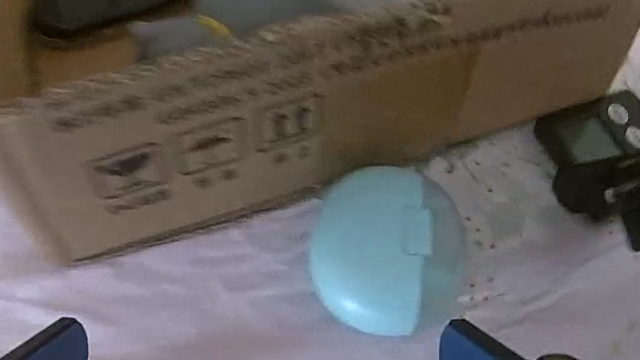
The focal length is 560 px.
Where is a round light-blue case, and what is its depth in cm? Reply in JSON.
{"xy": [383, 251], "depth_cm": 16.7}
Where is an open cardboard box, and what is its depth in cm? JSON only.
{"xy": [270, 108], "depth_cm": 15.4}
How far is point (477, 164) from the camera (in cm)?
20.9
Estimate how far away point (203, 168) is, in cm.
16.5
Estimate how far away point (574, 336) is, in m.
0.168
